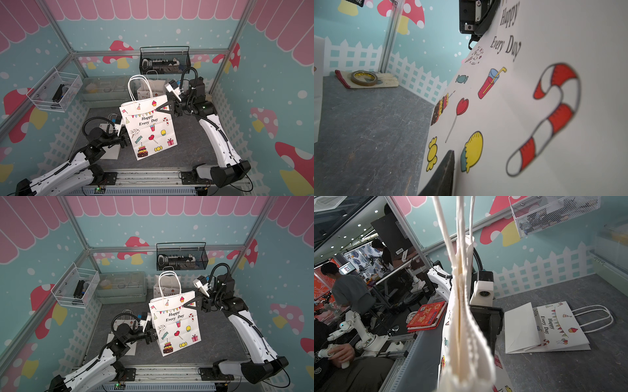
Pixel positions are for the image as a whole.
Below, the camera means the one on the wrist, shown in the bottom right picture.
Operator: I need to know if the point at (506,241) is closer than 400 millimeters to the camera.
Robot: No
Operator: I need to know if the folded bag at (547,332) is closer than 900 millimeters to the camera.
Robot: Yes
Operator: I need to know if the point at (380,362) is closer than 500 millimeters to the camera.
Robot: No
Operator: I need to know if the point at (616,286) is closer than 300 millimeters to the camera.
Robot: No
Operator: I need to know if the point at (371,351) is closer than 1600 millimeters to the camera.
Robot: Yes
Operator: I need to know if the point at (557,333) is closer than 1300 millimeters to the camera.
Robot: Yes
